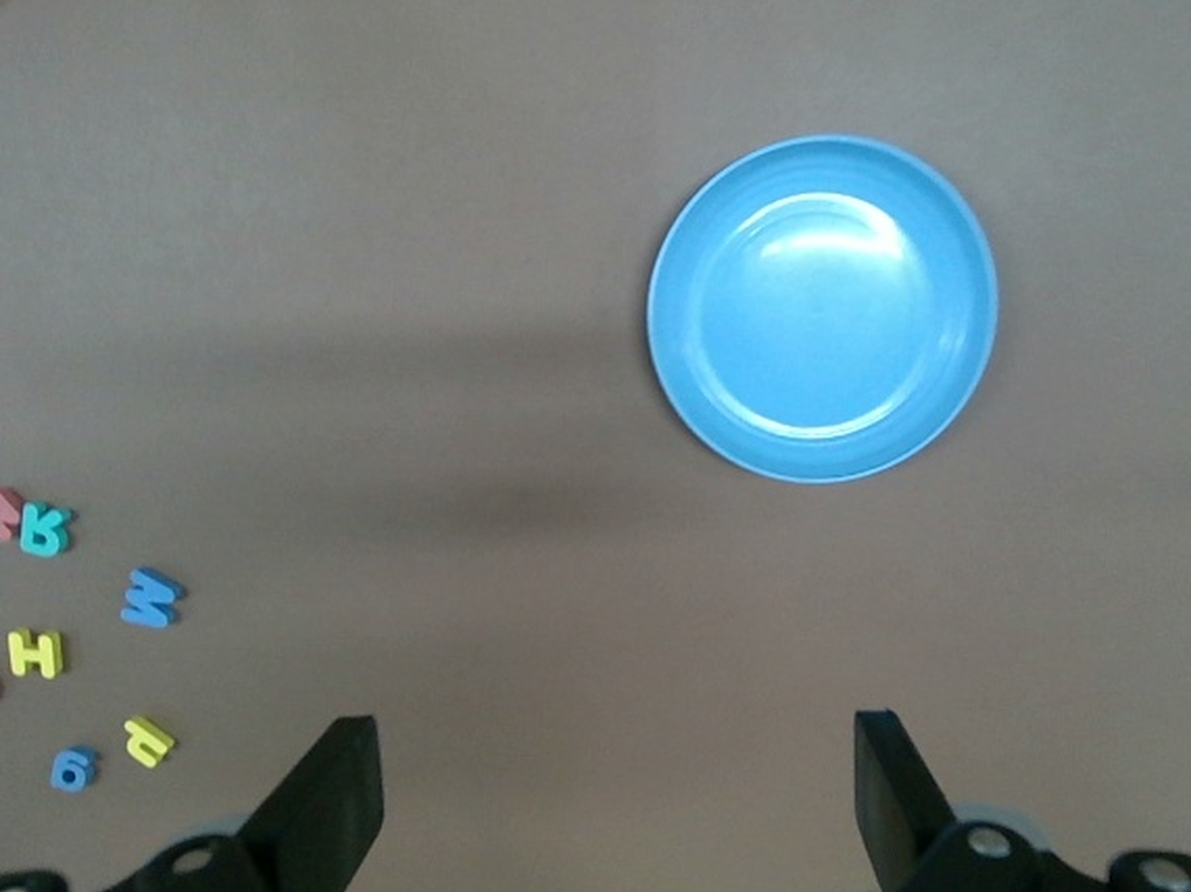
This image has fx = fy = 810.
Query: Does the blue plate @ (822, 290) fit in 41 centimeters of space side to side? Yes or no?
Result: yes
